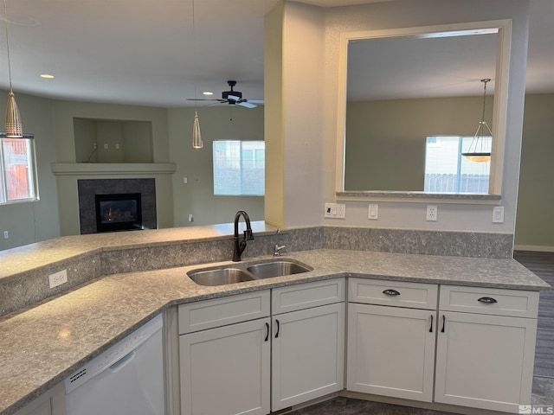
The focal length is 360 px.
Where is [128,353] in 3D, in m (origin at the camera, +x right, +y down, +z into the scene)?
(-0.62, 0.61, 1.49)

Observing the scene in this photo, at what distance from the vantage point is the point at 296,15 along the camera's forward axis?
2504mm

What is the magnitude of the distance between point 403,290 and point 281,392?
0.94m

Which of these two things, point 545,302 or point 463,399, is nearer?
point 463,399

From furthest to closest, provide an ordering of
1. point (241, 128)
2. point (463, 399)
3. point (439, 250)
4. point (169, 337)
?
point (241, 128) > point (439, 250) > point (463, 399) > point (169, 337)

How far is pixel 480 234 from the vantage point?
249cm

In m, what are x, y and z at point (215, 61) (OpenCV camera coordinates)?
(-0.72, -1.73, 4.22)

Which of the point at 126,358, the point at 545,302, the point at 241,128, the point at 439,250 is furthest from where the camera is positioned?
the point at 241,128

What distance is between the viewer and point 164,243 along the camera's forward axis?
226 centimetres

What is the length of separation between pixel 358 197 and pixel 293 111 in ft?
2.65

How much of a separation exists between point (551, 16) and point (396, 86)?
7.95ft

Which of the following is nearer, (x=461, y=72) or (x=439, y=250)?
(x=439, y=250)

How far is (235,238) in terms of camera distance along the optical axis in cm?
240

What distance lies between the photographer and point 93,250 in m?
2.06

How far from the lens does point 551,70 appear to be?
4449 mm

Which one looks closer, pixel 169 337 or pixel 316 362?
pixel 169 337

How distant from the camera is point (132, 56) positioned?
13.0 ft

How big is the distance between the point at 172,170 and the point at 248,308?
650 cm

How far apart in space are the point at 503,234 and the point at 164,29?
317cm

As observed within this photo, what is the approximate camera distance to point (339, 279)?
220 centimetres

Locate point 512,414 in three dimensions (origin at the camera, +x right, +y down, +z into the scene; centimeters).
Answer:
(138, 122, 209)

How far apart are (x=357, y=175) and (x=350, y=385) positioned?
430 centimetres

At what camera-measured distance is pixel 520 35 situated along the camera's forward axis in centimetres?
234
